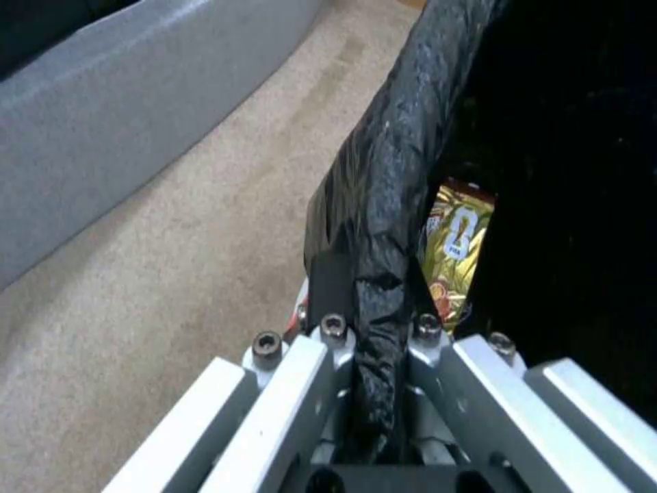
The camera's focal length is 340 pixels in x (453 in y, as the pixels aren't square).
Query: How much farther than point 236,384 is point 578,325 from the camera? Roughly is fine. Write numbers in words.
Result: one hundred thirty-eight millimetres
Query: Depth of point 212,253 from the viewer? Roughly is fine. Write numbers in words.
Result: four hundred eighty-eight millimetres
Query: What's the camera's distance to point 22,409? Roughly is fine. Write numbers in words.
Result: three hundred seventy-two millimetres
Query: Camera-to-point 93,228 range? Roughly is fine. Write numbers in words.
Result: four hundred eighty-four millimetres
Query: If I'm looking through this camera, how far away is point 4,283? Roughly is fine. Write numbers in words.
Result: four hundred twenty millimetres
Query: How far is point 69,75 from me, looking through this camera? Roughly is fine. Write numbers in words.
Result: three hundred seventy-six millimetres
